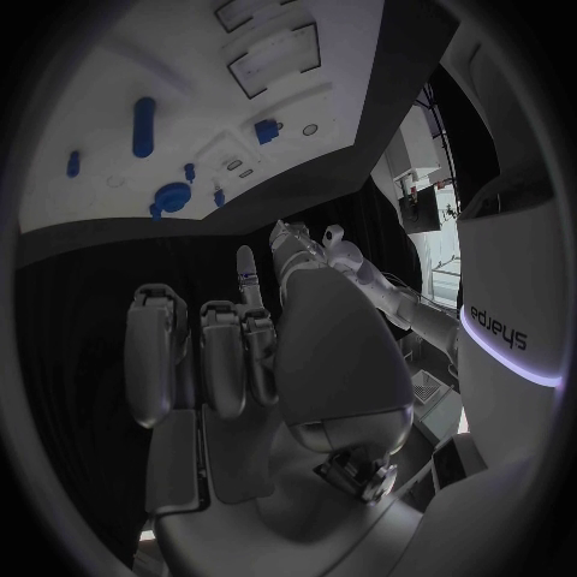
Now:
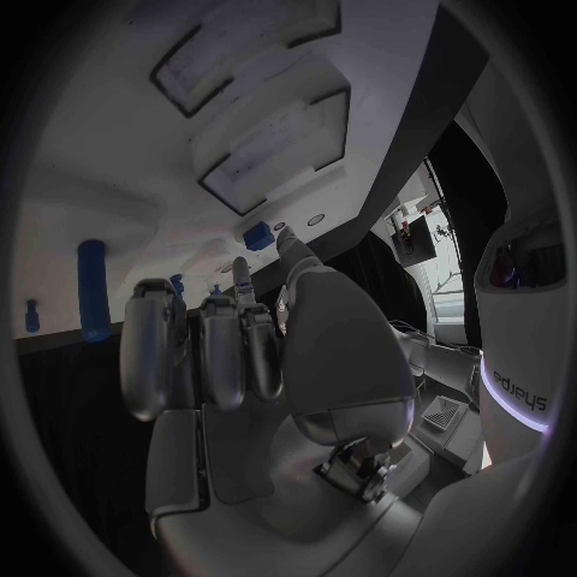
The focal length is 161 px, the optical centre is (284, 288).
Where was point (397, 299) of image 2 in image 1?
[395, 260]
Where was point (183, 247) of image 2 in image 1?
[201, 131]
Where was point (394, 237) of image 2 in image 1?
[401, 201]
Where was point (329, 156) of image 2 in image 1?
[311, 64]
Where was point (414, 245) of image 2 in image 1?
[419, 214]
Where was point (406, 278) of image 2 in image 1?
[408, 243]
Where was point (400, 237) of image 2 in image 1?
[408, 202]
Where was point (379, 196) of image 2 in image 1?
[374, 128]
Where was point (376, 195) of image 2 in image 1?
[371, 126]
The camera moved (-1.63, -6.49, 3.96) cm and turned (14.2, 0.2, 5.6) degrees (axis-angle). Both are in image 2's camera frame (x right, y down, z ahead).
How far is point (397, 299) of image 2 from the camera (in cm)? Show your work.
Match in image 1: (395, 260)
Lens distortion: too large to triangulate
Depth by eye ~ 122.2 cm
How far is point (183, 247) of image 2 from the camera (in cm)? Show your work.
Match in image 1: (201, 131)
Lens distortion: too large to triangulate
Depth by eye ~ 12.4 cm
